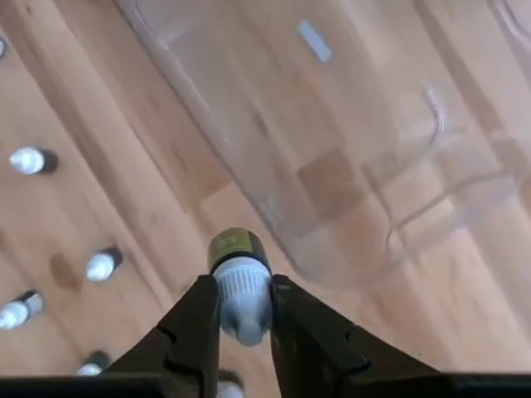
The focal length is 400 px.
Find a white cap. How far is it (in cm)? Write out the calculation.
Location: (27, 159)
Opposite edges: (17, 149), (39, 170)
Size in pixels = sqrt((39 - 17)^2 + (170 - 149)^2) = 30 px
Physical size: about 2.0 cm
Distance = focal length * physical size / size in pixels = 400 * 2.0 / 30 = 26.7 cm
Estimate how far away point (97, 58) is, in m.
0.298
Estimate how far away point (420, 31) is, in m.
0.287
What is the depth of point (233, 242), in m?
0.122
